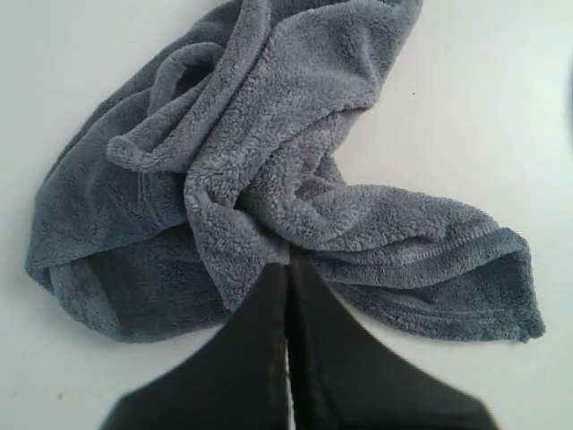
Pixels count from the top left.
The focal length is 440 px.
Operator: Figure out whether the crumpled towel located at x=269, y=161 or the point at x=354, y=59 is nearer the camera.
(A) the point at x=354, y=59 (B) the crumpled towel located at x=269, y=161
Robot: B
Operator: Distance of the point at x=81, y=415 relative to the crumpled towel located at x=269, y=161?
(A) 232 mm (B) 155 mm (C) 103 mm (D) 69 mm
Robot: A
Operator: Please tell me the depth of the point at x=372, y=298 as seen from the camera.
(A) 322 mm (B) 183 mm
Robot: A
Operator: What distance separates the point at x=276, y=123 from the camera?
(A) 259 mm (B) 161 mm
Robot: A
